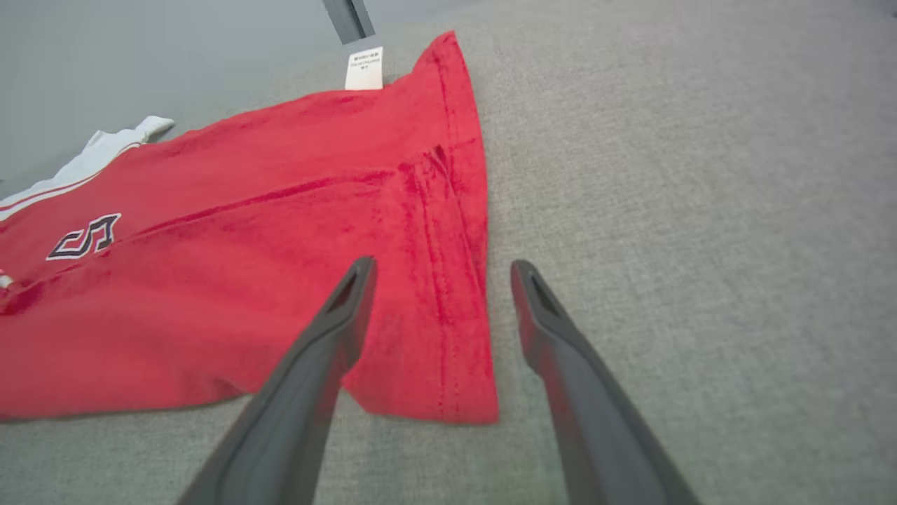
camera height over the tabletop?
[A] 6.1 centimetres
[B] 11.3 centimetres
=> B
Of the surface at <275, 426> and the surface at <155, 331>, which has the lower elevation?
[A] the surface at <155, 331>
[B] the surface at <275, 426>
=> A
